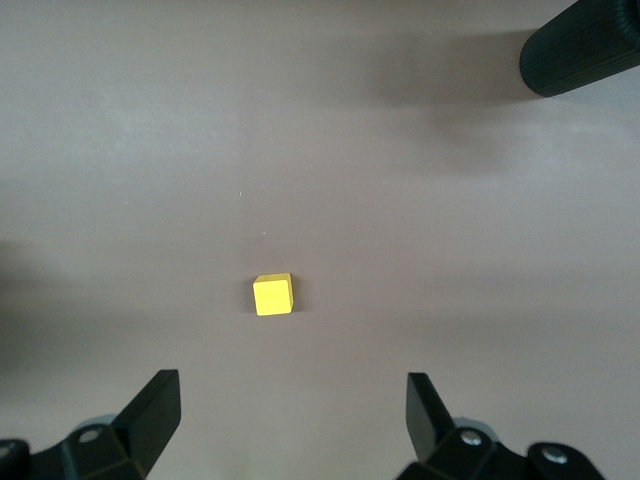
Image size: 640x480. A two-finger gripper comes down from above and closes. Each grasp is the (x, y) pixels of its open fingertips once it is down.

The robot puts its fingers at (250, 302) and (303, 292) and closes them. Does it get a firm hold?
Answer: Yes

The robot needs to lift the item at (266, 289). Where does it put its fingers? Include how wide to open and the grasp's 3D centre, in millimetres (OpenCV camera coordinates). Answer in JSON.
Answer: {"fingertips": [[251, 293], [299, 290]], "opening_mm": 71, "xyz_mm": [-70, 75, 575]}

